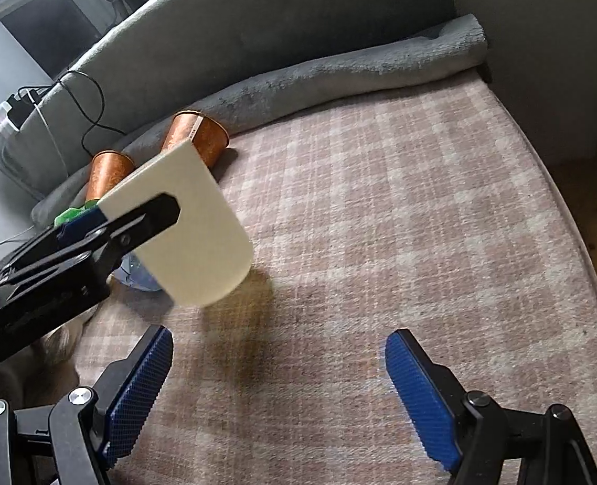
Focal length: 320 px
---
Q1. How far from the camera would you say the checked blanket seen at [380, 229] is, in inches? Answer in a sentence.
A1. The camera sees the checked blanket seen at [380, 229] at a depth of 8.9 inches.

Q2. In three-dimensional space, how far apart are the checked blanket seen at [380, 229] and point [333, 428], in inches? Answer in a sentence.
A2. The checked blanket seen at [380, 229] and point [333, 428] are 5.4 inches apart.

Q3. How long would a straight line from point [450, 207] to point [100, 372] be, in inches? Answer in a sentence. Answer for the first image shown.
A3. Point [450, 207] and point [100, 372] are 13.5 inches apart.

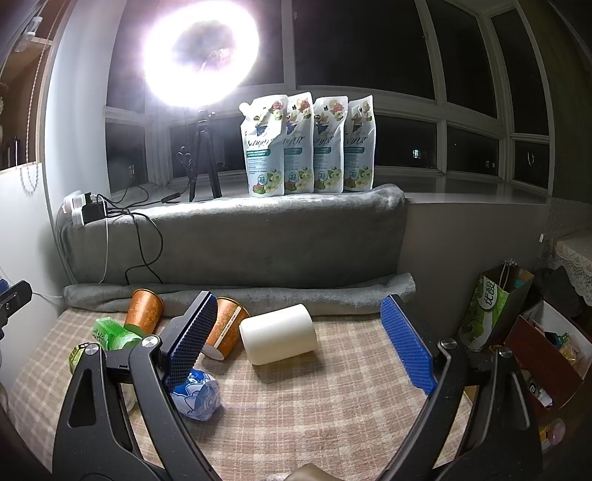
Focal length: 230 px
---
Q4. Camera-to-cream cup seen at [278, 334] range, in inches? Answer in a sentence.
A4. The estimated depth of the cream cup seen at [278, 334] from the camera is 11.1 inches.

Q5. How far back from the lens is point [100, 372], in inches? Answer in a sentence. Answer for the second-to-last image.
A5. The distance between the lens and point [100, 372] is 10.2 inches.

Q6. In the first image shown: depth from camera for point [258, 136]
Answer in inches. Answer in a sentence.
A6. Point [258, 136] has a depth from the camera of 14.2 inches.

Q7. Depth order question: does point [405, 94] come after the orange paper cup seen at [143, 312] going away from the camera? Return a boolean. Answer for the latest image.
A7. true

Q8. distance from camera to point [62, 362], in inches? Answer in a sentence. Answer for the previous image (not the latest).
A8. From where the picture was taken, point [62, 362] is about 5.4 inches away.

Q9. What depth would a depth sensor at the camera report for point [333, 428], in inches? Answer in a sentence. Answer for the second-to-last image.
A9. Relative to the camera, point [333, 428] sits at a depth of 6.4 inches.

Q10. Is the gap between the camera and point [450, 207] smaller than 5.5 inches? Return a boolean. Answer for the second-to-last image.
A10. false

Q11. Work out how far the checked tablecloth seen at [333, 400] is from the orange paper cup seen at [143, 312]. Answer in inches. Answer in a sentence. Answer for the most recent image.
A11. The Euclidean distance from the checked tablecloth seen at [333, 400] to the orange paper cup seen at [143, 312] measures 13.5 inches.

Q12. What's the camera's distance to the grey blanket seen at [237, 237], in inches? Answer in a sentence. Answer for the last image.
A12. From where the picture was taken, the grey blanket seen at [237, 237] is about 15.5 inches away.

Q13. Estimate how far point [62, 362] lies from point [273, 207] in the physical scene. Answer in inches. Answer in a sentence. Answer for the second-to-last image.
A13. Going straight from point [273, 207] to point [62, 362] covers 8.2 inches.

